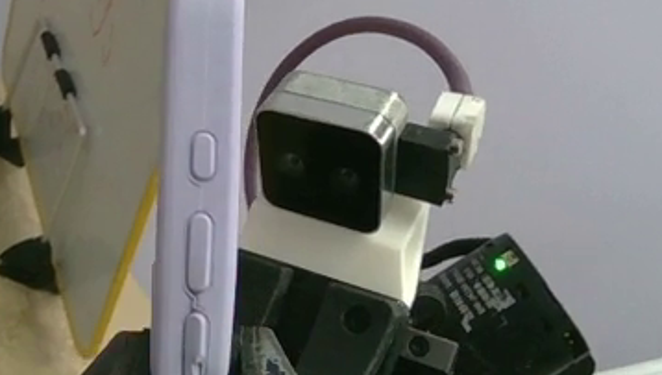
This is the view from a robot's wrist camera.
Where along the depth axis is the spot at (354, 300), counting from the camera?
8.9 inches
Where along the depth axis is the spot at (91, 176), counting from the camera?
20.2 inches
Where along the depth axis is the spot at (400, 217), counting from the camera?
9.7 inches
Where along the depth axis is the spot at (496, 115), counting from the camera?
29.3 inches
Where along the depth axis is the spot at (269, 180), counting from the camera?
9.7 inches
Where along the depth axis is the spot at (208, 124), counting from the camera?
4.1 inches
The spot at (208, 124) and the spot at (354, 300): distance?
5.1 inches
